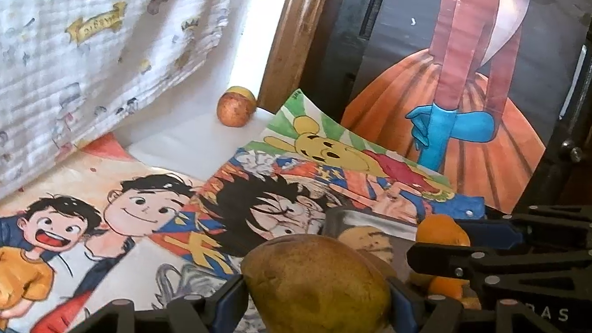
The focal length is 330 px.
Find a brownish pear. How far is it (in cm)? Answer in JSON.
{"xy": [320, 298], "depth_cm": 11.4}
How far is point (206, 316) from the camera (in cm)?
9.8
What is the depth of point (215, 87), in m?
0.579
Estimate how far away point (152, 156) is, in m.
0.380
